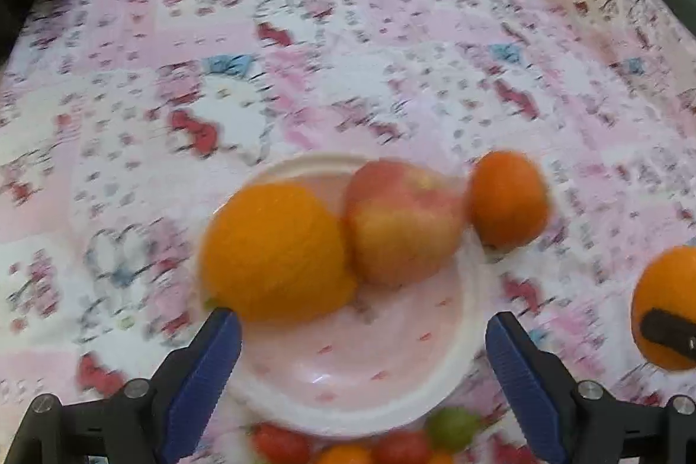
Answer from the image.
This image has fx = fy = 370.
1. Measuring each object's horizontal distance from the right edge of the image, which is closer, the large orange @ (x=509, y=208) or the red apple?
the large orange
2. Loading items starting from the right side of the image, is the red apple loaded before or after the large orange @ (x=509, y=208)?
after
